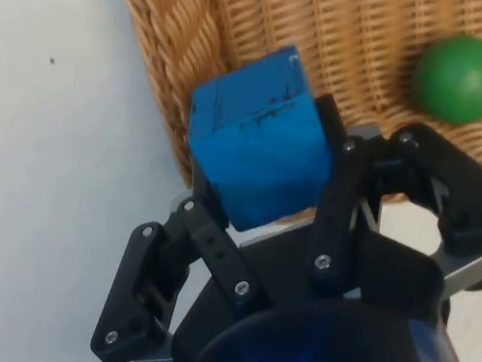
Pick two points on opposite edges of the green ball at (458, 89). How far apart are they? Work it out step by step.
True size ~ 4.2 cm
Opposite edges: (458, 36), (458, 124)
Apparent size = 124 - 36 = 88 px
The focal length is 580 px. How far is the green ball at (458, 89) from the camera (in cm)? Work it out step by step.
Distance from the camera = focal length * true size / apparent size = 580 * 4.2 / 88 = 27.7 cm
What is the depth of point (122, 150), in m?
0.37
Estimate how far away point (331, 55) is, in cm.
30.9
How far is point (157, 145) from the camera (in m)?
0.36
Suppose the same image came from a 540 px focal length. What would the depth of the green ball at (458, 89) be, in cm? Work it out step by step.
Distance from the camera = focal length * true size / apparent size = 540 * 4.2 / 88 = 25.8 cm
